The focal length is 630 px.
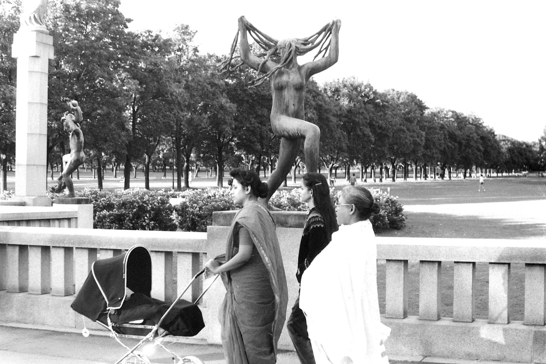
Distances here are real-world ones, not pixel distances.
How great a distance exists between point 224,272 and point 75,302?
123cm

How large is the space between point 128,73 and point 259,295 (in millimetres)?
37191

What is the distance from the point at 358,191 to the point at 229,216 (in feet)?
8.63

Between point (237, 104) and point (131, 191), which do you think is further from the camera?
point (237, 104)

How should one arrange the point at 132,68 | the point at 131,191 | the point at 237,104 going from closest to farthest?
the point at 131,191 → the point at 132,68 → the point at 237,104

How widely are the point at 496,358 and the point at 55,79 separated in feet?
112

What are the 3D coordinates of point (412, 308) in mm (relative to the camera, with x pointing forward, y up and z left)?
(9844, -1979, -2181)

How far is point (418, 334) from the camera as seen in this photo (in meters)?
6.22

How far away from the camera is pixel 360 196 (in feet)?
13.8

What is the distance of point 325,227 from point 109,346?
10.3 ft

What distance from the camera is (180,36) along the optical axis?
169ft

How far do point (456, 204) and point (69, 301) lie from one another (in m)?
34.2

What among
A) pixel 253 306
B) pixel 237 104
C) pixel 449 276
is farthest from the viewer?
pixel 237 104

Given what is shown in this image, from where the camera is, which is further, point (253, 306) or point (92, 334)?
point (92, 334)

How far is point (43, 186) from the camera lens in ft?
51.4

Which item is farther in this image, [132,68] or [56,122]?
[132,68]

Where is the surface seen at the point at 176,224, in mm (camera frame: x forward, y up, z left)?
(20109, -1370, 3086)

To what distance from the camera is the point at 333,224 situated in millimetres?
5148

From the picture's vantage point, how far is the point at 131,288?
5.41 metres

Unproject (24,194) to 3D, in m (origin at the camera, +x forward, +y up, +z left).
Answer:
(15.33, -0.29, 6.06)

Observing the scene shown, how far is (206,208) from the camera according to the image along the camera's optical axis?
65.3 feet

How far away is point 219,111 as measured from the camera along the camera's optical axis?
4972 centimetres

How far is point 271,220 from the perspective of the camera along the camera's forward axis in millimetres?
5039
